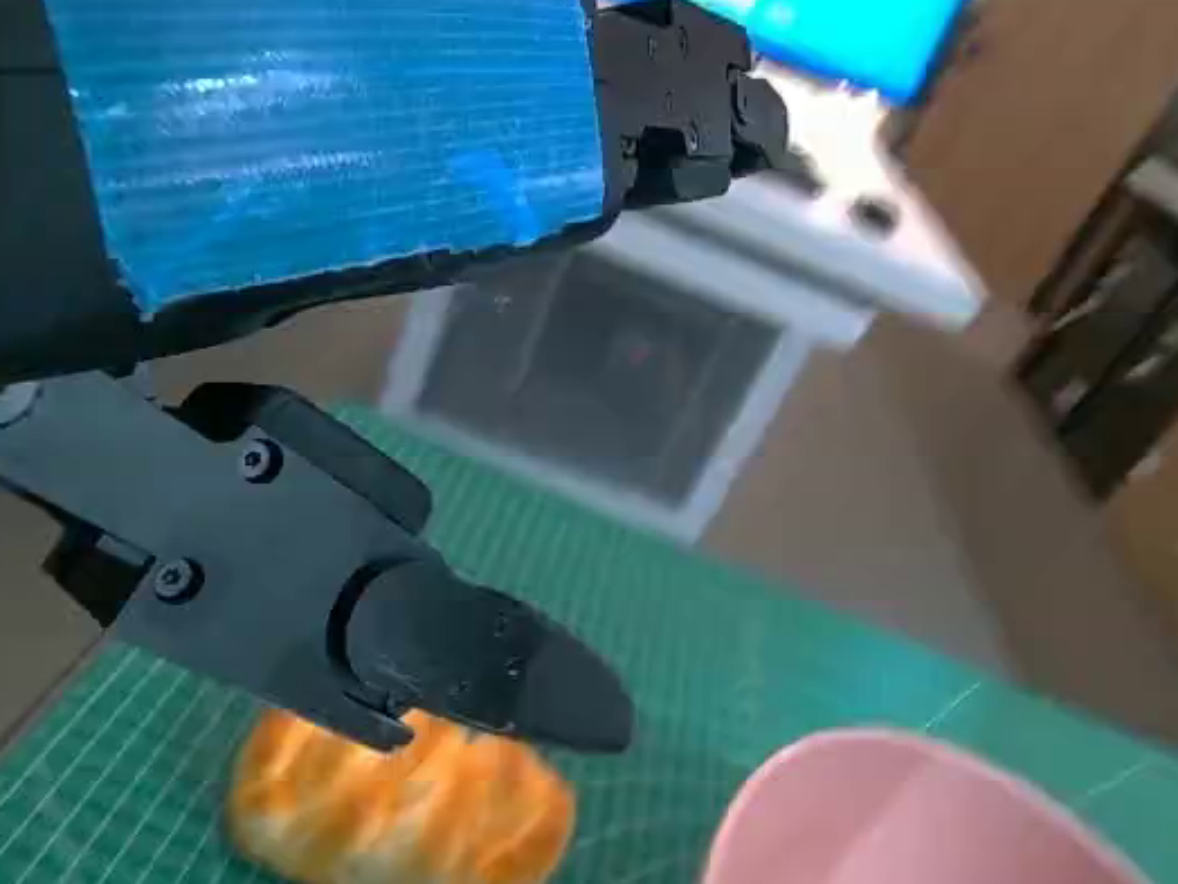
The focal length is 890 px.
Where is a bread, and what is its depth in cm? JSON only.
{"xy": [443, 828], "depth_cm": 25.8}
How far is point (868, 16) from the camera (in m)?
0.908
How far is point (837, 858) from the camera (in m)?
0.299
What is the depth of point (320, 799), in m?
0.260
